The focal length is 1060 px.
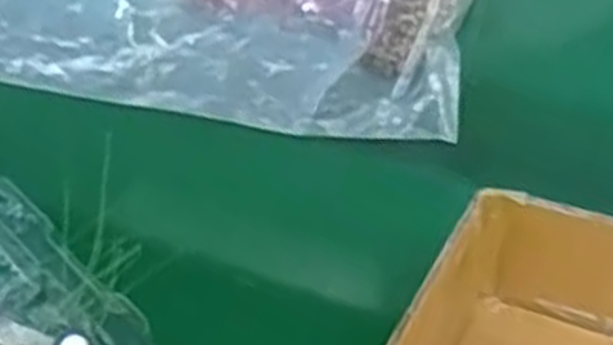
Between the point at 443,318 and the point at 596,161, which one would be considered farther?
the point at 596,161

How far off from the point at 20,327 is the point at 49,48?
0.781 feet

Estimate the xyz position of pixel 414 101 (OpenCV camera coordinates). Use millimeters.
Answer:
(53, -35, 529)

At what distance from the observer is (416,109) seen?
1.723ft

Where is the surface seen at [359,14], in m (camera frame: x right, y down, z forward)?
(0.029, -0.087, 0.586)

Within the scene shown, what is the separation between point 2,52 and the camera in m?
0.61

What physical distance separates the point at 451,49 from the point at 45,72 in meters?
0.23

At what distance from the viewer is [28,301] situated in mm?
434

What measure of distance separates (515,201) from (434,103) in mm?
126

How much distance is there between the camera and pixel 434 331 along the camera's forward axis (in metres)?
0.41

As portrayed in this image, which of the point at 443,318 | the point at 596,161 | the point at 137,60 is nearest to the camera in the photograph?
the point at 443,318

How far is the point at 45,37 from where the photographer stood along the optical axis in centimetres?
62.6

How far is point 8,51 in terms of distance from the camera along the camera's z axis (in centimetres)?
61.3

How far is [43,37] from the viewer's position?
0.63 metres

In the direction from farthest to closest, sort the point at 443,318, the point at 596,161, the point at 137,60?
1. the point at 137,60
2. the point at 596,161
3. the point at 443,318

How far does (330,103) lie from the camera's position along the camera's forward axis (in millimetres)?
541

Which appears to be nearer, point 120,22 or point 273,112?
point 273,112

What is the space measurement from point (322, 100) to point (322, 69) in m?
0.03

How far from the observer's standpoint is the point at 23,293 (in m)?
0.43

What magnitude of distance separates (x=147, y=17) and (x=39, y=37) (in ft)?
0.22

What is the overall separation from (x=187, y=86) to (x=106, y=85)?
0.150ft

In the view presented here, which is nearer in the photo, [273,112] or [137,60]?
[273,112]

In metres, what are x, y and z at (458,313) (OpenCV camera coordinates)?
(0.060, 0.055, 0.421)
